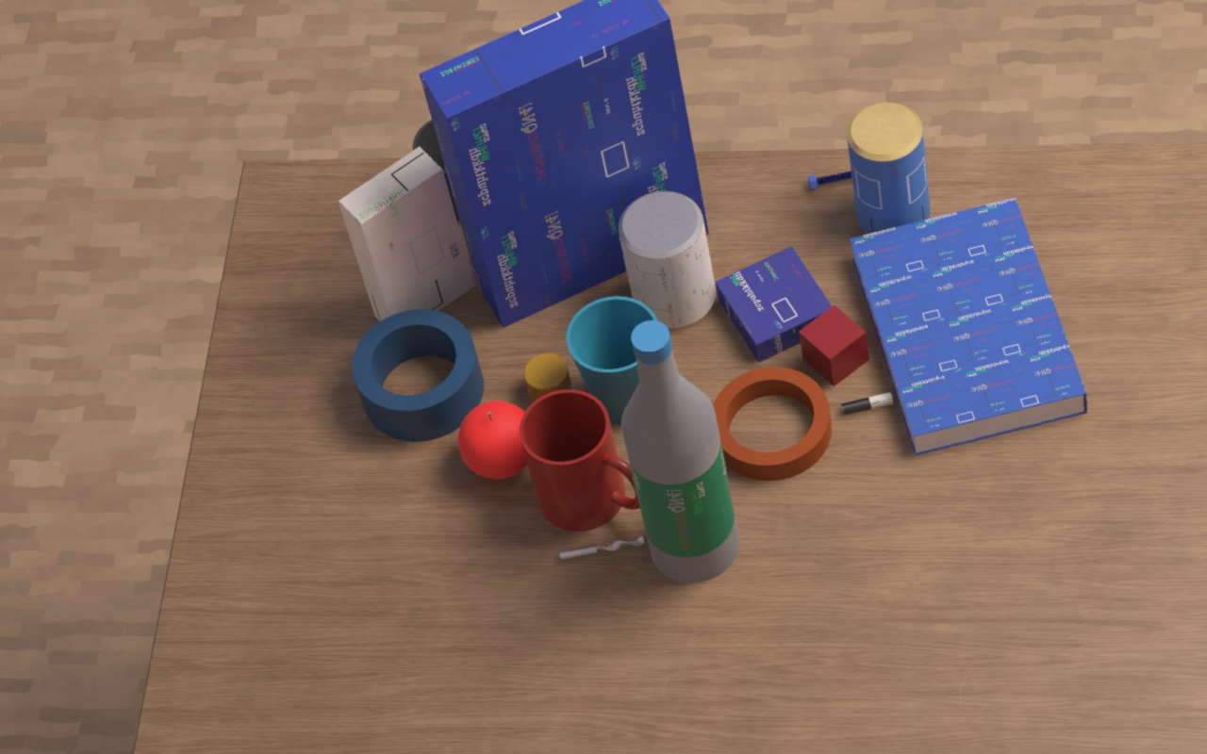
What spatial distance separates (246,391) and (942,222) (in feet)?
2.089

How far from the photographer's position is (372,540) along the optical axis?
2.903 m

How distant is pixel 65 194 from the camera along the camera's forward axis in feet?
13.728

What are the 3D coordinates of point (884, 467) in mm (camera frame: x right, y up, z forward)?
(240, -77, 2874)

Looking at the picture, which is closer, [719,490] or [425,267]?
[719,490]

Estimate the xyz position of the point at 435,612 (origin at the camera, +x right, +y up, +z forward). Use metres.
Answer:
(-0.142, -0.199, 2.851)

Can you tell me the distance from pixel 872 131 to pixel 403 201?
412 mm

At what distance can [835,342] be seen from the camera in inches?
114.42

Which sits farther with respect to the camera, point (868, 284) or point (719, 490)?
point (868, 284)

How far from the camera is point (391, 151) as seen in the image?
415.3cm

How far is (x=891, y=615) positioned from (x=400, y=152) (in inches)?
59.93

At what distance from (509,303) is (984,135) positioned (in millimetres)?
1198

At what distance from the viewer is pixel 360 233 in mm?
2908

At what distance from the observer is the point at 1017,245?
2954mm

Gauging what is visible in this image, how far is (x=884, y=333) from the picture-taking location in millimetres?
2919

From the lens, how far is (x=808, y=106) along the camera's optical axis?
4.104m

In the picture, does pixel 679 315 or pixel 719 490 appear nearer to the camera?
pixel 719 490
